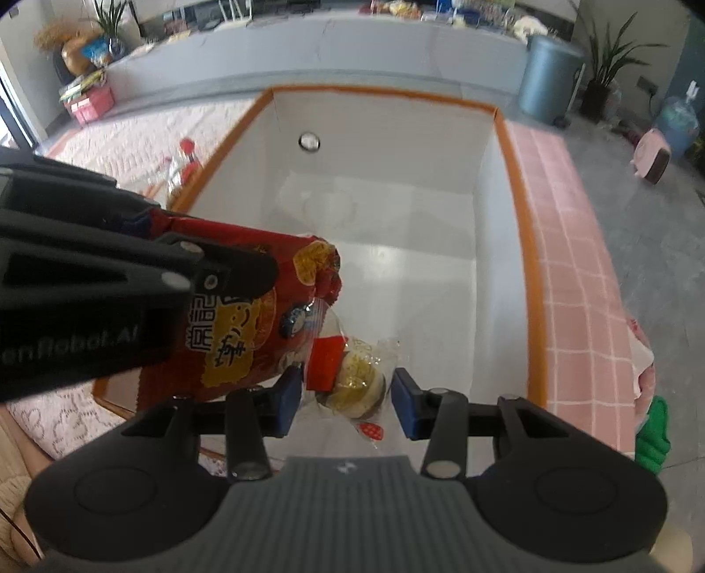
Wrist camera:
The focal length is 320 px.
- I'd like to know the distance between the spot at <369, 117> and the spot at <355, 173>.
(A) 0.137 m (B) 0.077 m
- B
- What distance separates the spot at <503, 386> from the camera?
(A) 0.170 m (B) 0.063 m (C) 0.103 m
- A
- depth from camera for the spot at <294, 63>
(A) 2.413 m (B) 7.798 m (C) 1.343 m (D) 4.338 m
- C
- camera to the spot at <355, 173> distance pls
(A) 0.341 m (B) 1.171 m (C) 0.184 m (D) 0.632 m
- A
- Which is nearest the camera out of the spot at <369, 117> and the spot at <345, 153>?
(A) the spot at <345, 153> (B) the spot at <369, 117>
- B
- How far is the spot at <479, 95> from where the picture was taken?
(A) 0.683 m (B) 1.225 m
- B
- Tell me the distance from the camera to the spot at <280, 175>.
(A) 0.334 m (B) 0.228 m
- A
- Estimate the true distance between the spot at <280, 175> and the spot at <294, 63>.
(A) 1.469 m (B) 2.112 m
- A
